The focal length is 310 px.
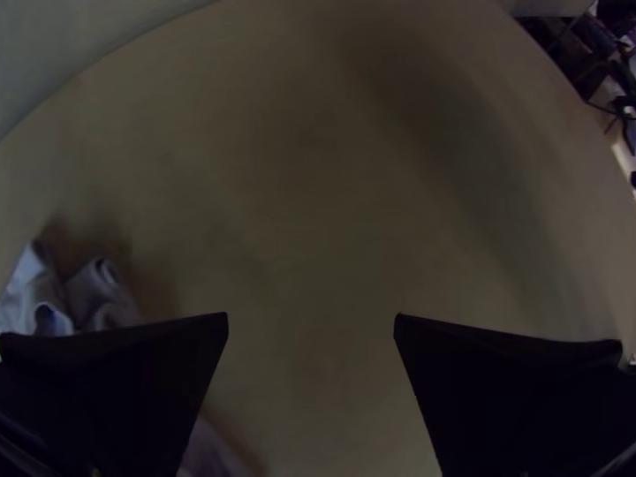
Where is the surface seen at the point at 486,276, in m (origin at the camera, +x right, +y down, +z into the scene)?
(0.132, 0.030, 0.213)

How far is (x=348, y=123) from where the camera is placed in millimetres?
226

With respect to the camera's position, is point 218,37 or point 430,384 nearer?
point 430,384

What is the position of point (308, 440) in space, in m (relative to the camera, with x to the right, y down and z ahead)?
(-0.005, 0.132, 0.168)

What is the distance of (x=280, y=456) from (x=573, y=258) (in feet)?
1.070

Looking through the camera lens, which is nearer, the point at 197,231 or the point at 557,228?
the point at 197,231

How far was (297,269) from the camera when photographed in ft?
0.636

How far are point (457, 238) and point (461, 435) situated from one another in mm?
177

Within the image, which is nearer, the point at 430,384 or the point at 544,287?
the point at 430,384

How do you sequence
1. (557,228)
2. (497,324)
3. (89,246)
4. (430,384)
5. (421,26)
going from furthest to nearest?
(421,26)
(557,228)
(497,324)
(89,246)
(430,384)

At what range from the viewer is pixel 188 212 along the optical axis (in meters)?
0.192

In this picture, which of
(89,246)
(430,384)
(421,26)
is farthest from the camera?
(421,26)

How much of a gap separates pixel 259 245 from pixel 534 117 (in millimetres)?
340

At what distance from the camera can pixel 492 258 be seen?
0.217 metres

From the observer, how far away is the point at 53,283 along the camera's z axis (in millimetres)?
151

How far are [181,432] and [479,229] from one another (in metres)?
0.236

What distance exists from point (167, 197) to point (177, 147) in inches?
1.59

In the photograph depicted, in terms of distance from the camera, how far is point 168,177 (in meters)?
0.195

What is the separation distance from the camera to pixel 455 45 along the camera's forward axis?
280 mm

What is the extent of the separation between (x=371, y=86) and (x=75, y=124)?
267 mm

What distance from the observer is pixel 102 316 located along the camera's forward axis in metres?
0.155

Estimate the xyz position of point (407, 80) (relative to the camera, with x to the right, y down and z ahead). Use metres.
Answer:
(0.084, -0.147, 0.248)

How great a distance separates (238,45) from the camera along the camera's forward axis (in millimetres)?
233
